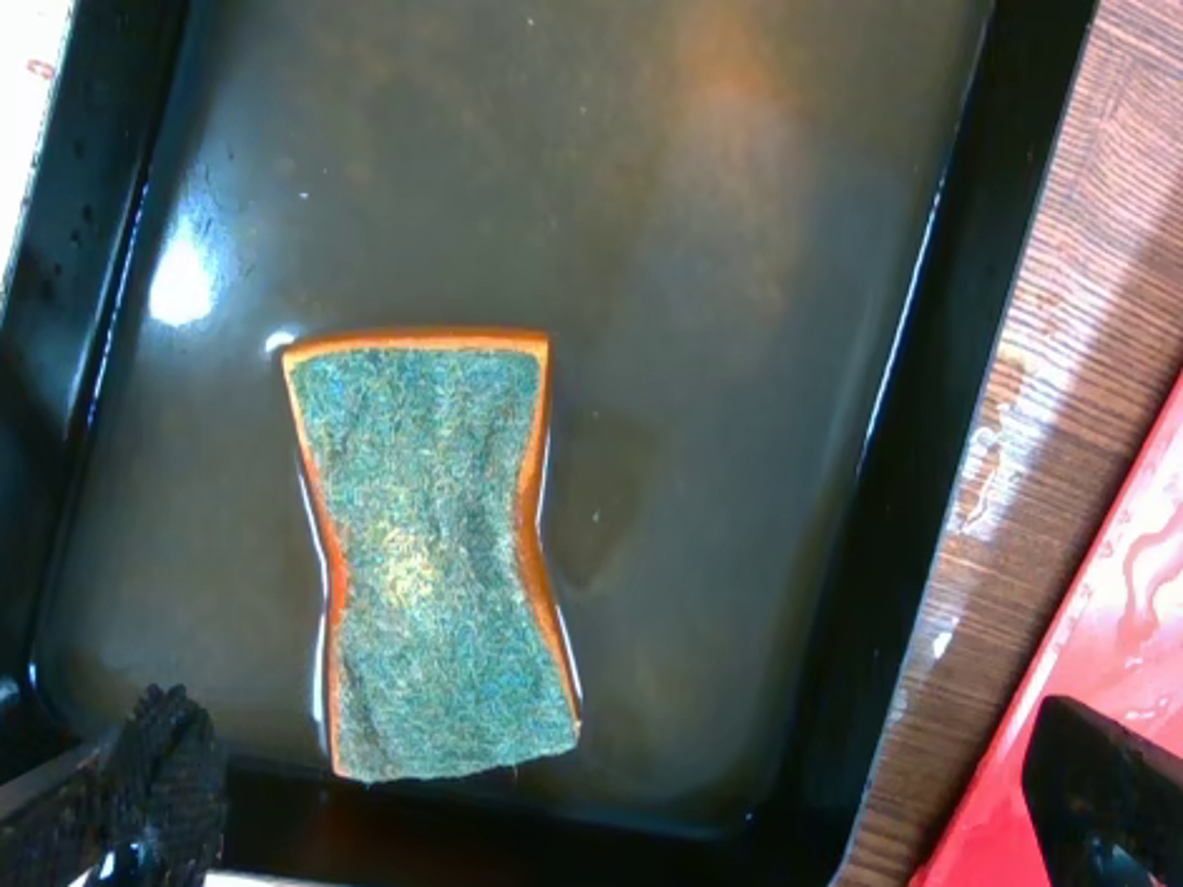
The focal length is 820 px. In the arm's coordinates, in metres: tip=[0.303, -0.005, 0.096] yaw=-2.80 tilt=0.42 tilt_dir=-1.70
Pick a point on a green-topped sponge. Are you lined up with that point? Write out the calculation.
Green-topped sponge: at (433, 554)
Spot straight below the gripper: (538, 577)
Offset right in the image ≈ -0.021 m
Offset up in the image ≈ 0.006 m
Image right, in the arm's axes = (cos(yaw), sin(yaw)) = (cos(-2.80), sin(-2.80)) = (-0.942, -0.335)
Image up, in the arm's axes = (-sin(yaw), cos(yaw)) = (0.335, -0.942)
Move = offset right × image right + offset up × image up = -0.021 × (-0.942, -0.335) + 0.006 × (0.335, -0.942) = (0.022, 0.001) m
Target = tip + move = (0.303, -0.005) + (0.022, 0.001) = (0.325, -0.004) m
Length of the move = √(0.022² + 0.001²) = 0.022 m
Lined up (within 0.02 m)? 0.022 ≥ 0.02, so no
